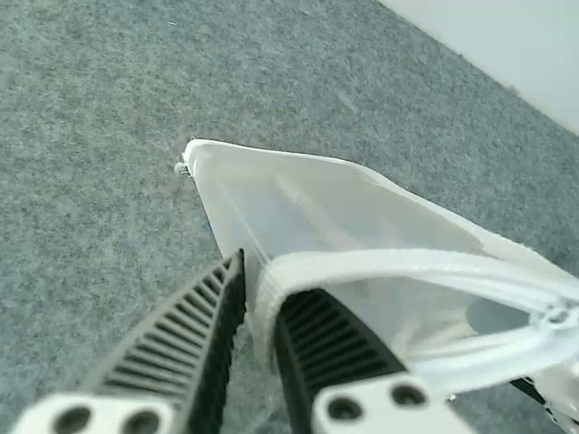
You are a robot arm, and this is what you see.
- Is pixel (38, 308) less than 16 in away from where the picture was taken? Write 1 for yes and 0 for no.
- 1
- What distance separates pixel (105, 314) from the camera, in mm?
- About 254 mm
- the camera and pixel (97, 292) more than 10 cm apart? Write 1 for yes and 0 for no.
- 1
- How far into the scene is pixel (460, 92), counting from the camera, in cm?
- About 43 cm
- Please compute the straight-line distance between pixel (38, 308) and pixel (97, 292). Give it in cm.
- About 3 cm
